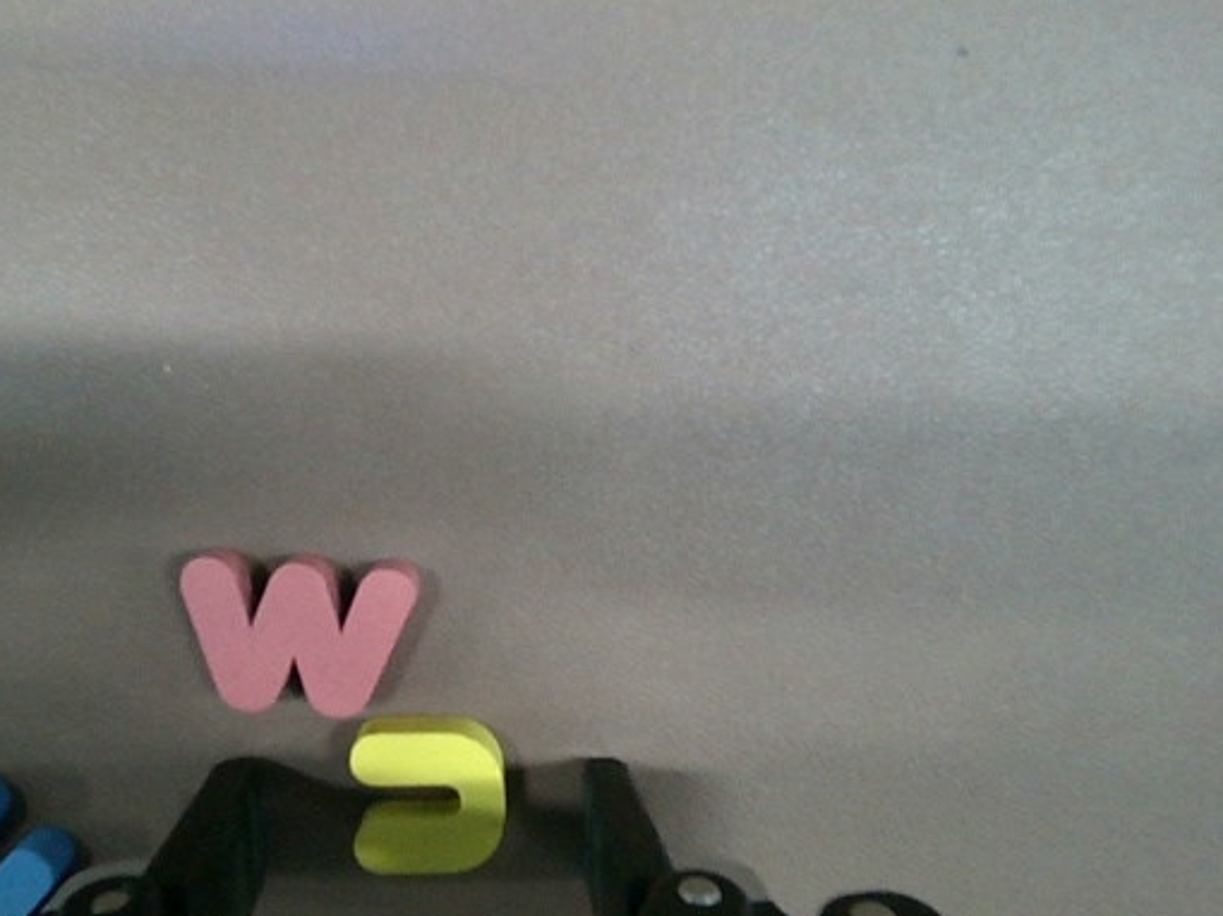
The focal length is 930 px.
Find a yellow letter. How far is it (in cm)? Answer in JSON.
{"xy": [406, 838], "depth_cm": 14.5}
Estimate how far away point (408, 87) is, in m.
0.140
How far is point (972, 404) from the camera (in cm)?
14.4
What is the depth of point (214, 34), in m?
0.140
